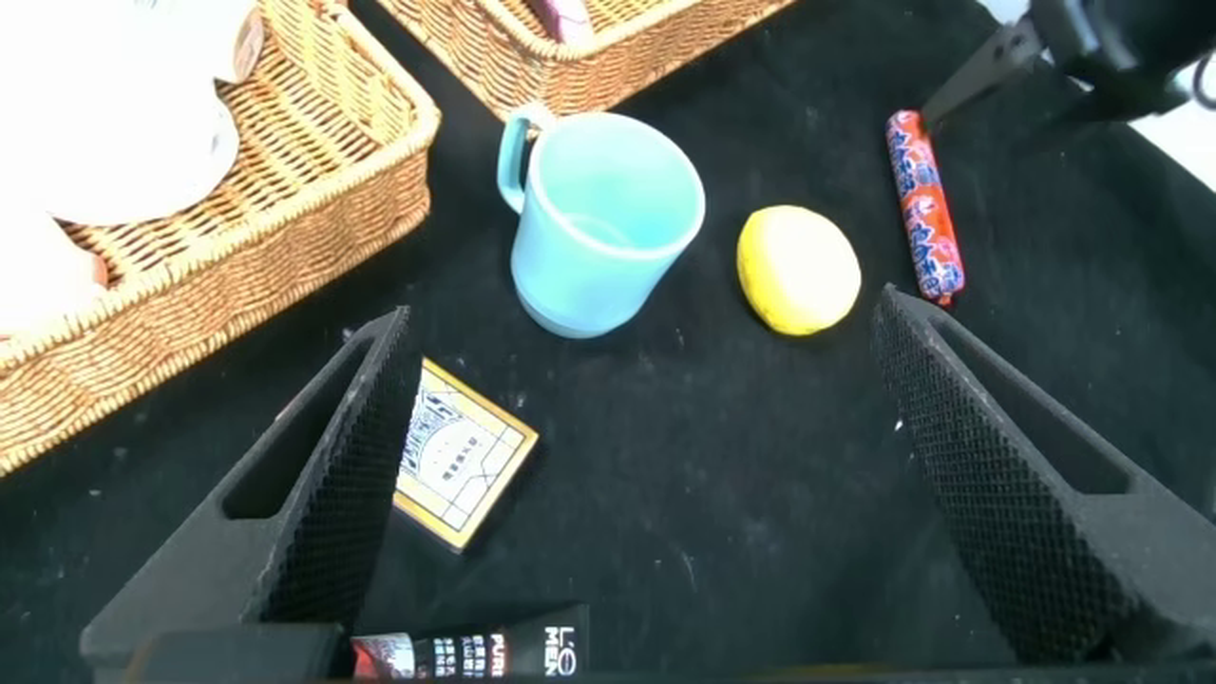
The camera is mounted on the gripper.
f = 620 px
Putting the lemon and the blue cup in a lunchbox without changing their sideways order in the image, on which side does the lemon end up: right or left?

Right.

Name the side of the blue cup where the lemon is, left or right.

Right.

